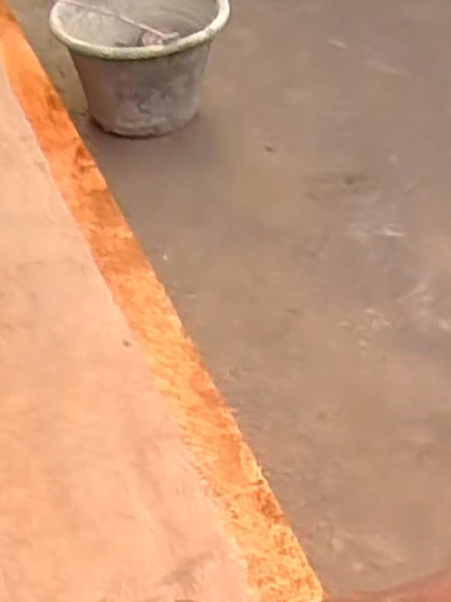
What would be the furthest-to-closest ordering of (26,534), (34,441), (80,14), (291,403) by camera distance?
(80,14)
(291,403)
(34,441)
(26,534)

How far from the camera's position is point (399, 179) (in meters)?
1.221

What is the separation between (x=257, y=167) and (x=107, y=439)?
645 mm

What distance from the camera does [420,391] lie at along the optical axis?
2.992ft

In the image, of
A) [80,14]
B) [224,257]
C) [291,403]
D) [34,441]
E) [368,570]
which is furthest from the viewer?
[80,14]

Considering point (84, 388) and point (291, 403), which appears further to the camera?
point (291, 403)

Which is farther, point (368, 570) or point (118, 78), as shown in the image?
point (118, 78)

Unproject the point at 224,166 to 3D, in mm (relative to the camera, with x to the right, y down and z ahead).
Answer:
(-1, -195, 1211)

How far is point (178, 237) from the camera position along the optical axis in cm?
108.5

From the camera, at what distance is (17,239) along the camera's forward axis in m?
0.828

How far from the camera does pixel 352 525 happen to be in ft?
2.623

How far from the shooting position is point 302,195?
1.172m

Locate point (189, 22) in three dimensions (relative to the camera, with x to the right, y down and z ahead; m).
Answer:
(-0.057, -0.433, 1.295)

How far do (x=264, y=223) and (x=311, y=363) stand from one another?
24.9 cm

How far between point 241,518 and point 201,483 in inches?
1.64

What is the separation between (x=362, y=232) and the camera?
1116mm

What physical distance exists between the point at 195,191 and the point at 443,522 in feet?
1.837

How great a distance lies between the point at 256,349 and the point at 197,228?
0.687 feet

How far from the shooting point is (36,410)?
0.674 metres

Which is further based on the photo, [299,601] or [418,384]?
[418,384]

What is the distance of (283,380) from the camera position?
0.933m

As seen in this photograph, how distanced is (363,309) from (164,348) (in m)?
0.343

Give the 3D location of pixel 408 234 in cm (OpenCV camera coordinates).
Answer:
(24.0, -8.7, 111.2)
